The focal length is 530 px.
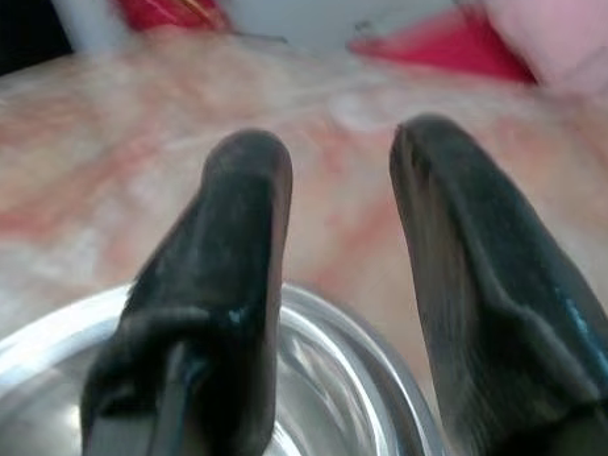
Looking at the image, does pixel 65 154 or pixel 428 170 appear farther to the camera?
pixel 65 154

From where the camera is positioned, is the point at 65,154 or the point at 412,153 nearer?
the point at 412,153

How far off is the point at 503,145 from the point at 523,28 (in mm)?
612

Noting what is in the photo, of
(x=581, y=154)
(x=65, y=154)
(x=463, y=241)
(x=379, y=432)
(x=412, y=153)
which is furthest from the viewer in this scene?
(x=65, y=154)

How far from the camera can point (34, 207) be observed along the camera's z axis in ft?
1.323

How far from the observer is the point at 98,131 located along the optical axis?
19.57 inches

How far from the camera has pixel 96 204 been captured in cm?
39.0

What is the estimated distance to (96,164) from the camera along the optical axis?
17.40 inches

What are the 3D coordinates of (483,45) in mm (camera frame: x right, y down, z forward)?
(310, -314, 887)

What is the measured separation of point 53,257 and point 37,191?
0.331 feet

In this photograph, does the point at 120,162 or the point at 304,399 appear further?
the point at 120,162

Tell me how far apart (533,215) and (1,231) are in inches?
15.80

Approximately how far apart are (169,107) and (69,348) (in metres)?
0.361

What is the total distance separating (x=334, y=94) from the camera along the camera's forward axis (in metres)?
0.483

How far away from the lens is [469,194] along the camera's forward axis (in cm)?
6.9

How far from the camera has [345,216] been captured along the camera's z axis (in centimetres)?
31.9

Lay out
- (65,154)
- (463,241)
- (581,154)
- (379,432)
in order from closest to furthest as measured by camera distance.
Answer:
(463,241) → (379,432) → (581,154) → (65,154)

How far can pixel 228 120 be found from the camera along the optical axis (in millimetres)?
464

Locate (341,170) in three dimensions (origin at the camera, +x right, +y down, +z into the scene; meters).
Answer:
(0.026, -0.040, 0.365)

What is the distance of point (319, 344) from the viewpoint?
0.596ft

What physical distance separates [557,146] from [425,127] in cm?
31.5

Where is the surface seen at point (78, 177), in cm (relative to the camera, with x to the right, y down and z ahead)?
(-17.9, -4.1, 42.8)
